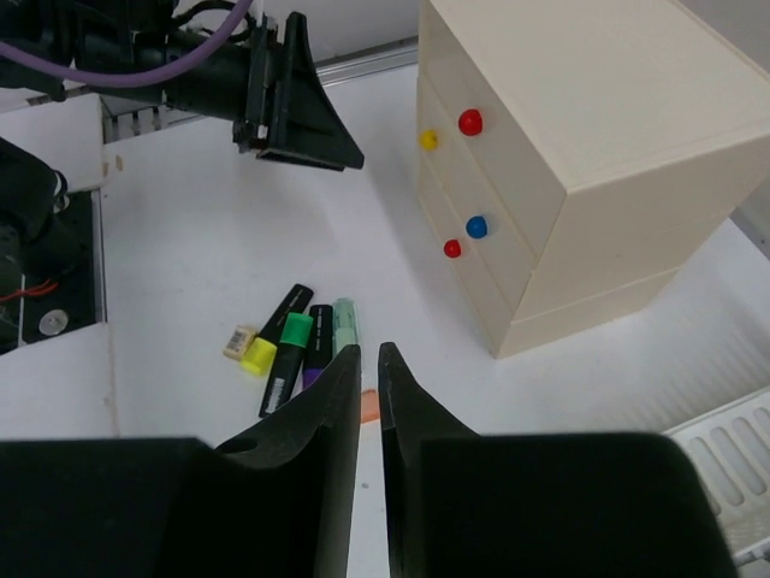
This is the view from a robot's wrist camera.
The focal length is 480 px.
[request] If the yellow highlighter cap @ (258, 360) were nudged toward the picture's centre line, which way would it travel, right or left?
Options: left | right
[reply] right
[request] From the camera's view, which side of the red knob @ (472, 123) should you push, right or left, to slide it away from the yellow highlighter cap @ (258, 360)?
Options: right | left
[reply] left
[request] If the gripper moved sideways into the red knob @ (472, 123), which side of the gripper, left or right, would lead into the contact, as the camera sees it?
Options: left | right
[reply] right
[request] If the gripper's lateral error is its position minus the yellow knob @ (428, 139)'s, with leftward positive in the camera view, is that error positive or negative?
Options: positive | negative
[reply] positive
